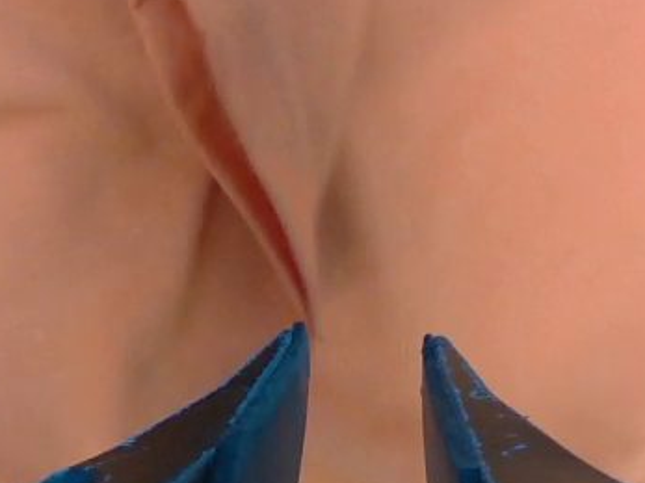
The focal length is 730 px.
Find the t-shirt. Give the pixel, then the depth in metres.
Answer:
[601, 90], 0.205 metres

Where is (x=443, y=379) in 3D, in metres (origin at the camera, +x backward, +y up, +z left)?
(-0.112, -0.022, -0.019)

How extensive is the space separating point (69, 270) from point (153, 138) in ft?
0.109

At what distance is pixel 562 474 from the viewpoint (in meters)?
0.076

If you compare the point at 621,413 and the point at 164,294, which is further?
the point at 621,413

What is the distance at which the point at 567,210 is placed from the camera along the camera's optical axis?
21.1 cm

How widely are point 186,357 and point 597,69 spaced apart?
0.451 ft

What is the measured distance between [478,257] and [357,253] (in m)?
0.038

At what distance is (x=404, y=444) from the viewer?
0.212 m

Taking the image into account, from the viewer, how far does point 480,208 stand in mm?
201

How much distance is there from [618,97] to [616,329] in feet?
0.249

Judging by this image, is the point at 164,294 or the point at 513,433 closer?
the point at 513,433

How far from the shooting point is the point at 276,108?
16.1 centimetres

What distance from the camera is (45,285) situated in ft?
0.522

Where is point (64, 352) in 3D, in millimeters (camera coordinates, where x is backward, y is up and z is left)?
(-163, -24, 56)

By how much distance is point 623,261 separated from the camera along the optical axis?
8.83 inches

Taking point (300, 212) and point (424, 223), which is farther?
point (424, 223)

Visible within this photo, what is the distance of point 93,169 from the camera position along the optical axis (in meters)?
0.159
